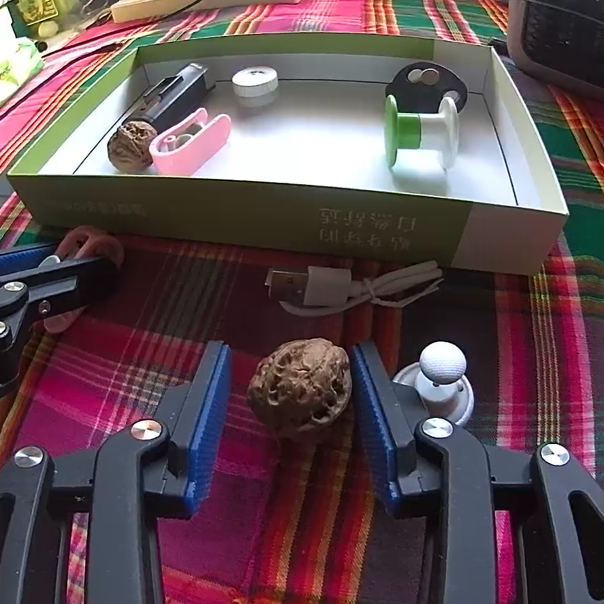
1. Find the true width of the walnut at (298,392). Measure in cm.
To fit around the walnut at (298,392), the fingers should spread 2.8 centimeters.
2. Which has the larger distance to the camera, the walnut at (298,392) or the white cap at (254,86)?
Looking at the walnut at (298,392) and the white cap at (254,86), the one further back is the white cap.
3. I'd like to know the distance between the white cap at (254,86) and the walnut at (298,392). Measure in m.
As the crow flies, the white cap at (254,86) to the walnut at (298,392) is 0.173 meters.
